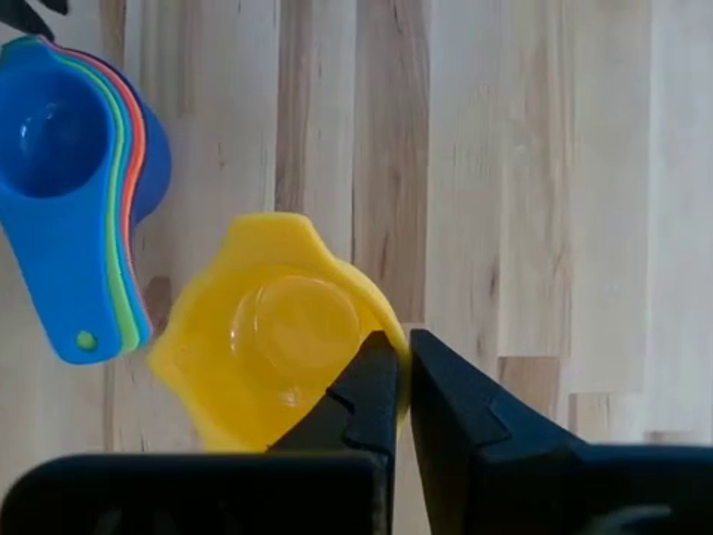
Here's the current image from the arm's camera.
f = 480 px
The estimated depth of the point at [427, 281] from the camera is 0.28 metres.
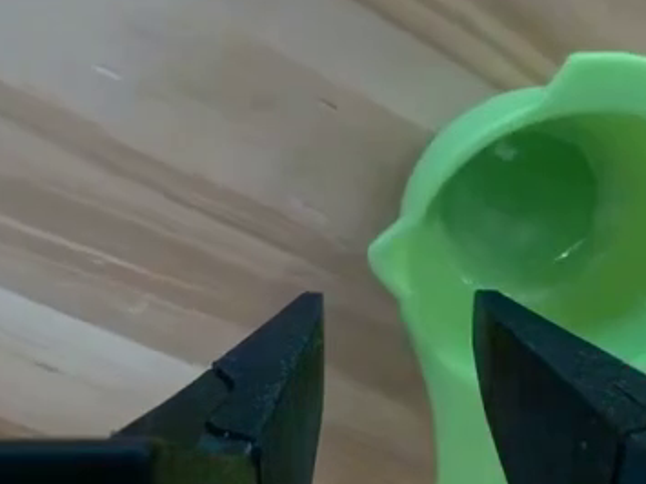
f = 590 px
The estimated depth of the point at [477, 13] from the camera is 0.12 metres.
